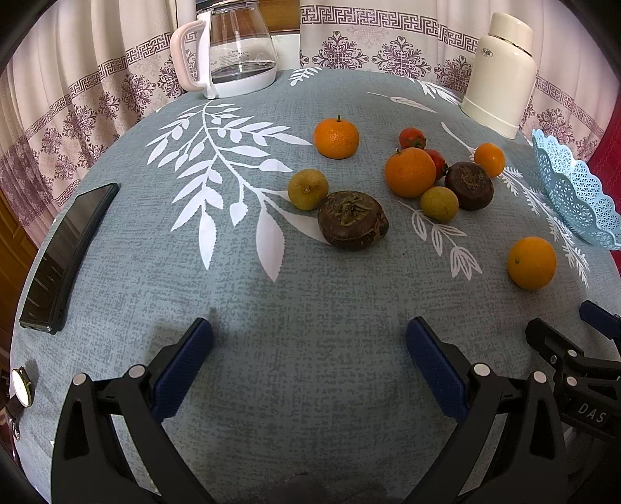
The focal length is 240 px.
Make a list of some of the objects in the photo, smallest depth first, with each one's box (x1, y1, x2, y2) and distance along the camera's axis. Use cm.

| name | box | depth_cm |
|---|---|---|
| small yellow-green fruit | [420, 186, 459, 223] | 14.2 |
| orange fruit | [385, 147, 437, 198] | 14.8 |
| red cherry tomato | [424, 149, 448, 181] | 16.7 |
| orange fruit | [474, 143, 505, 178] | 17.4 |
| orange fruit | [314, 115, 359, 159] | 17.9 |
| red cherry tomato | [399, 128, 426, 149] | 19.5 |

